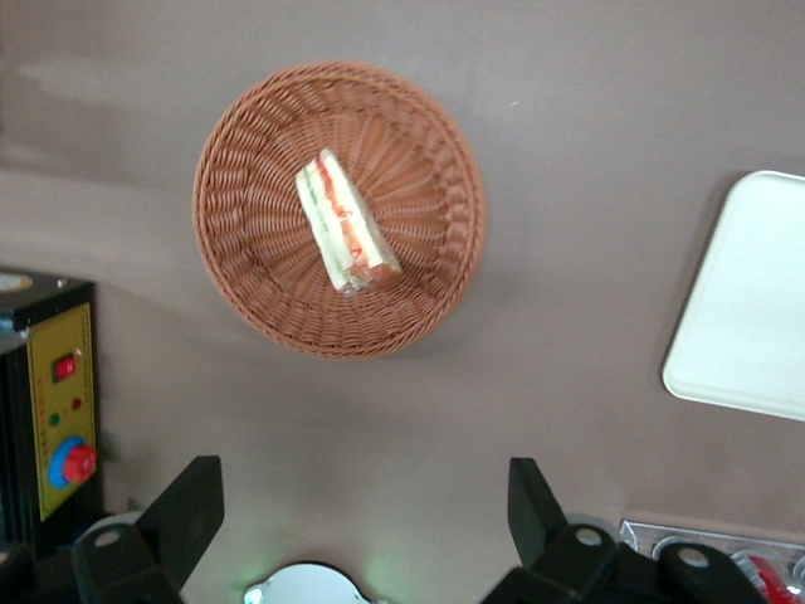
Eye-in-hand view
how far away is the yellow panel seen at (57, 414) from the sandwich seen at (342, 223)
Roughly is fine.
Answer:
38 centimeters.
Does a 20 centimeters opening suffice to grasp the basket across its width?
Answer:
No.
